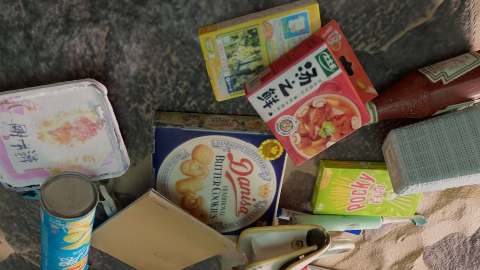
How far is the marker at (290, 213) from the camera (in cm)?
69.8
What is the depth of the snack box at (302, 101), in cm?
51.9
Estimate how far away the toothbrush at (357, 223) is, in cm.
68.7
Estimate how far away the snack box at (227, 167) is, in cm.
62.8
